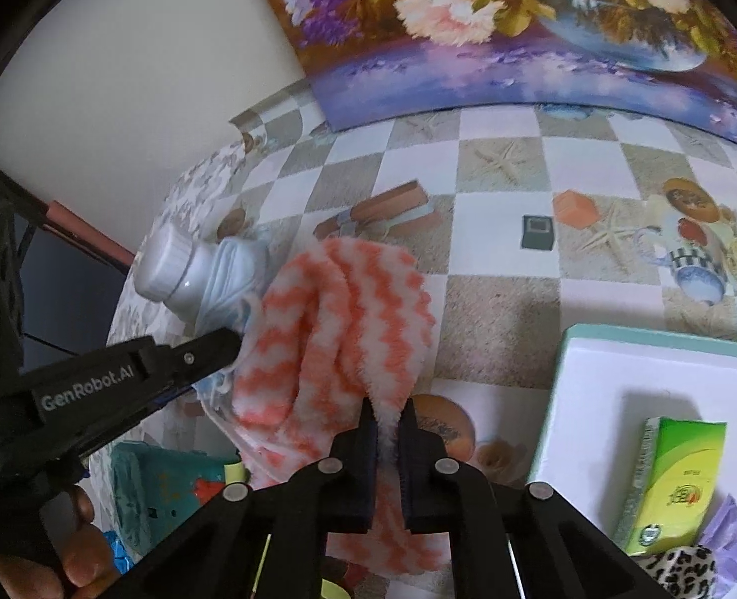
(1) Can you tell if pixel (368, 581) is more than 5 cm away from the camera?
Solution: yes
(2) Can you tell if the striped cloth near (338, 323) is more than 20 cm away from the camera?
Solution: no
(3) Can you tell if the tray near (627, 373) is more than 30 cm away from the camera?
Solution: no
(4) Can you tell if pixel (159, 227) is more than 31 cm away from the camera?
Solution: yes
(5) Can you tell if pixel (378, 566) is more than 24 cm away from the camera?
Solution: no
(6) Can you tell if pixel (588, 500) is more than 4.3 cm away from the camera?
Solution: yes
